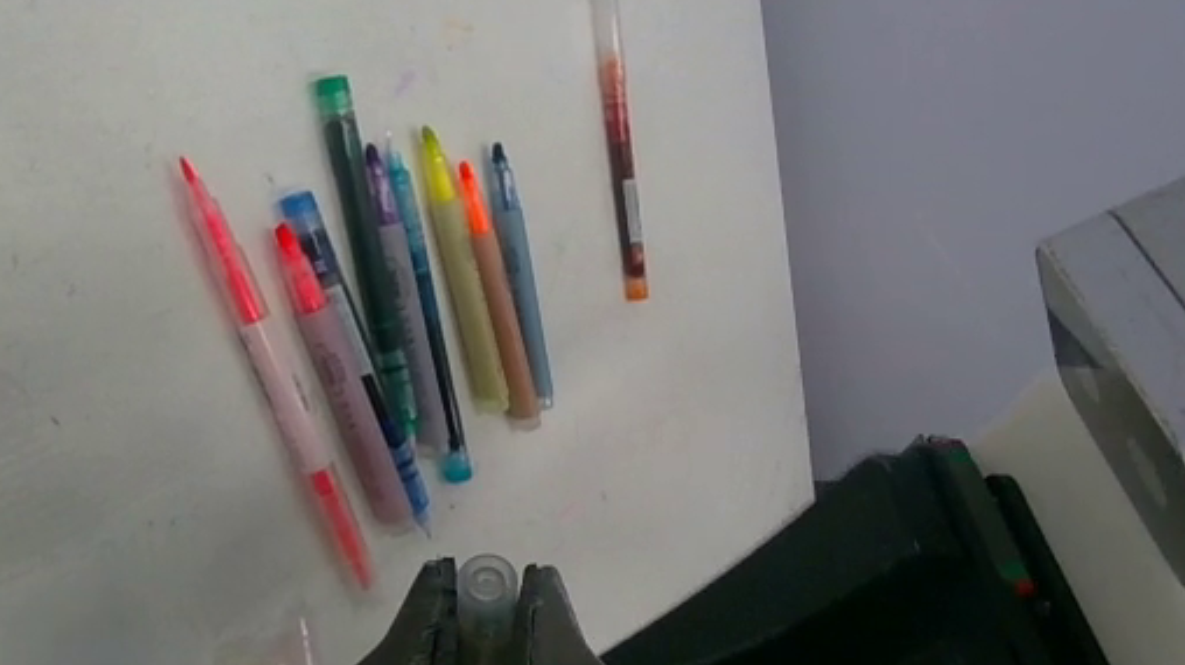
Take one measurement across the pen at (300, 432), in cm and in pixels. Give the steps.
True span ≈ 13.8 cm
Endpoints: (182, 157), (367, 586)
Apparent span = √((367 − 182)² + (586 − 157)²) = 467 px
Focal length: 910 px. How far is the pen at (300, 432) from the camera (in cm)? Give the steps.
Distance from the camera = focal length × true span ÷ apparent span = 910 × 13.8 ÷ 467 = 26.9 cm
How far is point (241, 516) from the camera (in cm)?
25.4
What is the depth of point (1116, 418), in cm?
11.9
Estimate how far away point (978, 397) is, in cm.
67.2
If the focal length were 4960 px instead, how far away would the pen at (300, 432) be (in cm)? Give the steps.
Distance from the camera = focal length × true span ÷ apparent span = 4960 × 13.8 ÷ 467 = 146.6 cm
